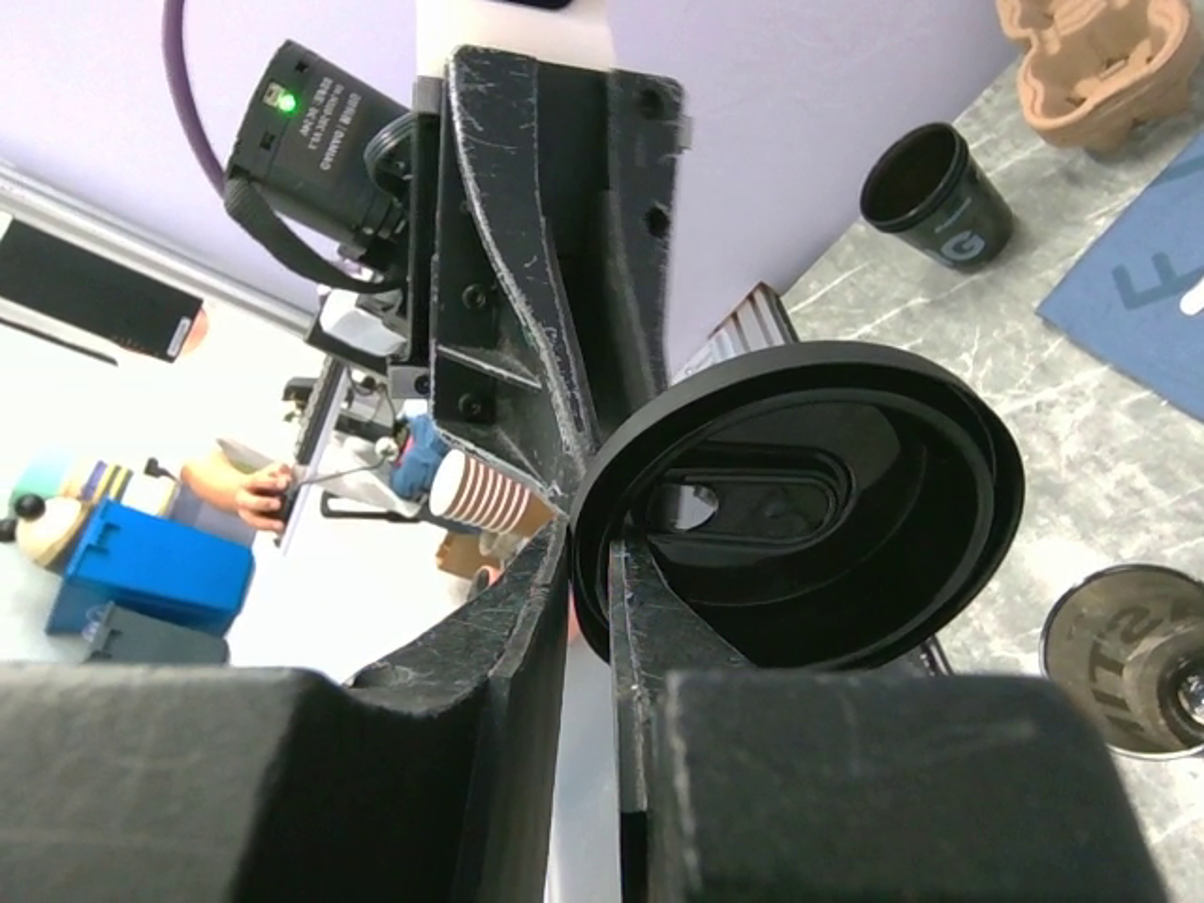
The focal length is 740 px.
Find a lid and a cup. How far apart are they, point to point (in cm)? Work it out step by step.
Lid: at (821, 493), depth ≈ 15.8 cm
Cup: at (937, 168), depth ≈ 60.0 cm
Offset in the image plane ≈ 32.4 cm
Depth offset = 60.0 − 15.8 = 44.2 cm
Straight-line distance = √(offset in the image plane² + depth offset²) = √(32.4² + 44.2²) = 54.8 cm
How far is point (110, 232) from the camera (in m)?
0.698
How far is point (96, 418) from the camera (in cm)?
227.8
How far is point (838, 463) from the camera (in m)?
0.152
